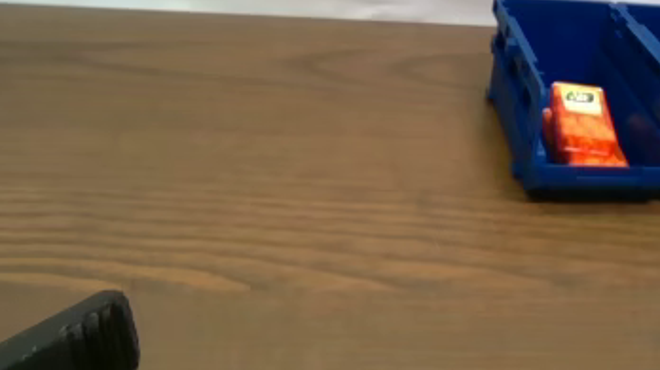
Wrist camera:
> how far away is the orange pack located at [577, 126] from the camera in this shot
About 396 mm.
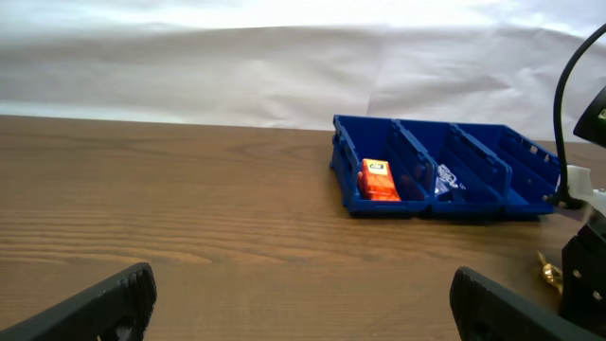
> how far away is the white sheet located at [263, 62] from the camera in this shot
About 554 mm.
